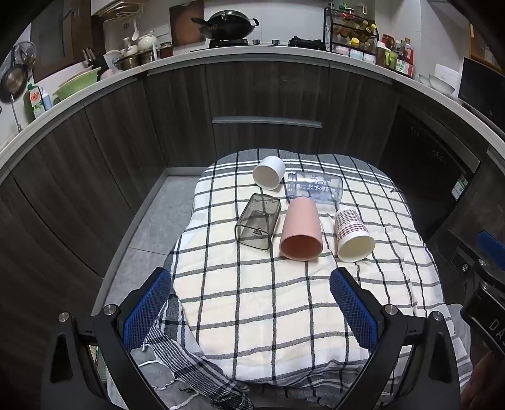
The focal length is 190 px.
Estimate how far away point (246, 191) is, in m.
0.471
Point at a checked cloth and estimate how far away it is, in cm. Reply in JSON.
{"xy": [260, 315], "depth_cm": 27.6}
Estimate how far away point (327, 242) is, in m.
0.367
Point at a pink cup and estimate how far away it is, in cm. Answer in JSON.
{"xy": [300, 225], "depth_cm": 31.0}
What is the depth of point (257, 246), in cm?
36.5
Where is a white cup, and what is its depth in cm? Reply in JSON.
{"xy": [269, 172], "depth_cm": 43.8}
